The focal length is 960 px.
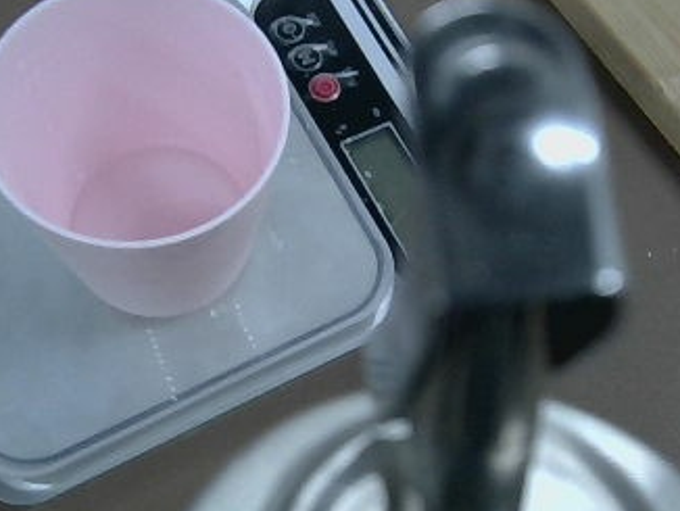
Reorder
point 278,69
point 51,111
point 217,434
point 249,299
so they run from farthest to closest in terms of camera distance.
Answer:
1. point 217,434
2. point 249,299
3. point 51,111
4. point 278,69

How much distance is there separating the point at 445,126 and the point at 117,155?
0.223m

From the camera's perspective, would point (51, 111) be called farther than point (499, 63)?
Yes

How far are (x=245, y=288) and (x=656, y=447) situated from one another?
0.507 feet

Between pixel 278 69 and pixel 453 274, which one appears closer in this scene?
pixel 453 274

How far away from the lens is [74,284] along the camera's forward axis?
0.307m

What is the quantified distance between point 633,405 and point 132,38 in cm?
21.0

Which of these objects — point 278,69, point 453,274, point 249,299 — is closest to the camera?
point 453,274

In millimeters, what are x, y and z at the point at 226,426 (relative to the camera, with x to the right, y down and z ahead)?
(-39, 59, 331)

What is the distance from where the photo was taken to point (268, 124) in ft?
0.852

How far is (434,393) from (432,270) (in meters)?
0.017

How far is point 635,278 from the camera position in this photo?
1.184 feet

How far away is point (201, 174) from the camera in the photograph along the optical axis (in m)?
0.318

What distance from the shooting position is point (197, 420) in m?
0.306

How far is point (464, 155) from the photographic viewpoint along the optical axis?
3.96 inches

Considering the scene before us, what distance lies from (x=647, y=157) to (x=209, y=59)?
0.636 feet

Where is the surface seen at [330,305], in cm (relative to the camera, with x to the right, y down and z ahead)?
(-0.3, 1.6, 31.1)

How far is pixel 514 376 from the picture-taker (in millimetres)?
102

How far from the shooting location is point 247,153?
29.2 cm

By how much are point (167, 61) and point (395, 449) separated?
0.177m

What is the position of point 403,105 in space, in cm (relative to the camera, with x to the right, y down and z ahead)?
(2.3, -5.5, 36.1)

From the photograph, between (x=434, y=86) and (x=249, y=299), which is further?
(x=249, y=299)

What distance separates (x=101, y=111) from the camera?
0.945 ft
